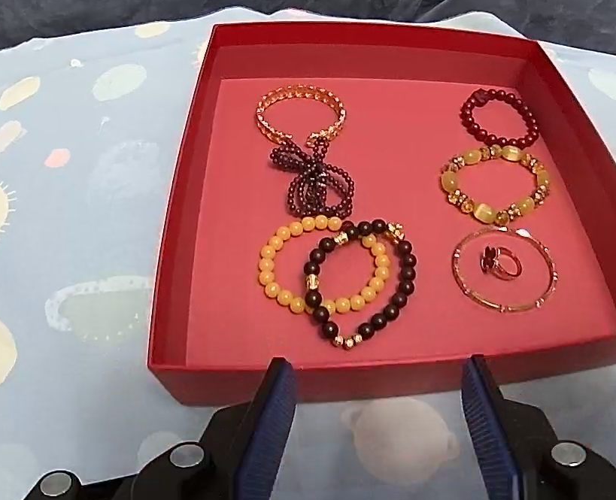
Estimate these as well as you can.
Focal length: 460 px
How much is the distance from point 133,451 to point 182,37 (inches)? 12.8 in
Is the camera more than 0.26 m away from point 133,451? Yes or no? no
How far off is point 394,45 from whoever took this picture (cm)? 30.5 cm
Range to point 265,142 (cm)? 28.8 cm
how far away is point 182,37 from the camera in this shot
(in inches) 14.3 in
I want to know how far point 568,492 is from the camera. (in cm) 6.3 cm
